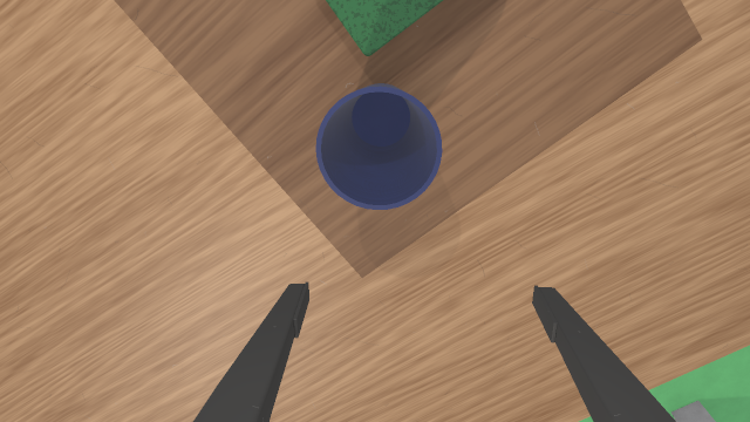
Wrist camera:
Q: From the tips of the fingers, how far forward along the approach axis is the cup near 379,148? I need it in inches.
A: About 9.1 in
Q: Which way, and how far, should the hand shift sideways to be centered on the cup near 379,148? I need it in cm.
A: Left: 2.0 cm
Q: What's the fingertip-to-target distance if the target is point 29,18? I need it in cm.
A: About 37.5 cm
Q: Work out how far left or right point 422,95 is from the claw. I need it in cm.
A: Right: 1.2 cm
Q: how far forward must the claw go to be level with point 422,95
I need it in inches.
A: About 9.5 in
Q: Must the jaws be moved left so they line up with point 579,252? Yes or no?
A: No
